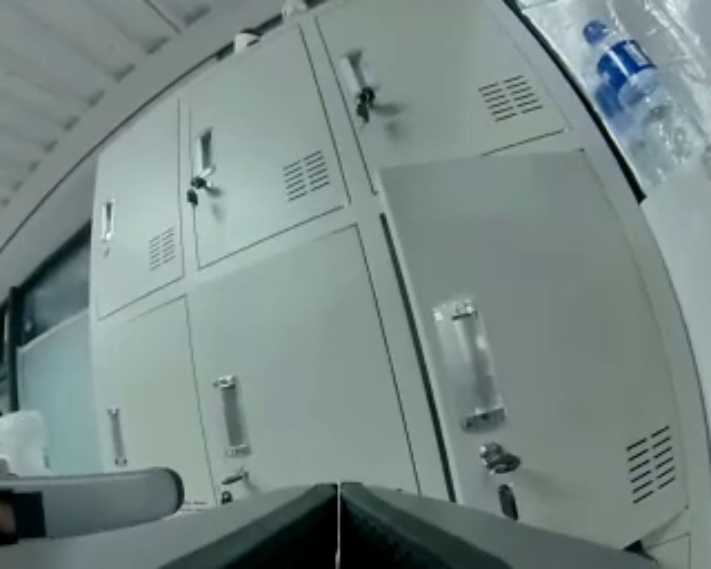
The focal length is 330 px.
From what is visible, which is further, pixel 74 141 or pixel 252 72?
pixel 74 141

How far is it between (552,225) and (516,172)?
0.067 meters

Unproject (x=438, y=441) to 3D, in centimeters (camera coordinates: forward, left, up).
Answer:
(33.3, -9.2, -16.7)

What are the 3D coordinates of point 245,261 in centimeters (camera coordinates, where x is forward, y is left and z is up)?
(46.5, 15.6, 3.5)

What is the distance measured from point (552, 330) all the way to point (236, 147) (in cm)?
52.1

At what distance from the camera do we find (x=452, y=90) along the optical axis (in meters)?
0.424

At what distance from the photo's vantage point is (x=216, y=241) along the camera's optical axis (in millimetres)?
493

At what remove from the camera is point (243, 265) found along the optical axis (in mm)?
464

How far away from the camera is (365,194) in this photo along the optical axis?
1.402 feet

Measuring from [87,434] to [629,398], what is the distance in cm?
248.9

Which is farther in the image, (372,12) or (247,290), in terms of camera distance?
(372,12)

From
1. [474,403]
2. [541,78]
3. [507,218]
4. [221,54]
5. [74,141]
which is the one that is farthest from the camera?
[74,141]

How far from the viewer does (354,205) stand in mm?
429

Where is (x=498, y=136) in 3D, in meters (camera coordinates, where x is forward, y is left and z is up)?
(0.389, -0.177, 0.184)

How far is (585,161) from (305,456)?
0.482m

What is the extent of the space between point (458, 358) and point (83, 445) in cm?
244.5

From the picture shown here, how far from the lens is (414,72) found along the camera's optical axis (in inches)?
17.66

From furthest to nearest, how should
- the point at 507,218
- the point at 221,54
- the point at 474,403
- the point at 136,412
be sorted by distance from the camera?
the point at 221,54
the point at 136,412
the point at 507,218
the point at 474,403

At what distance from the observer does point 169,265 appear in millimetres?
517

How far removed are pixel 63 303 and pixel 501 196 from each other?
2.849m

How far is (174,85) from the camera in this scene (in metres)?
1.347

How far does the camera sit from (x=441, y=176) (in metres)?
0.325

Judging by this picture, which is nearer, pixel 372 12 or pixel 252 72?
pixel 372 12
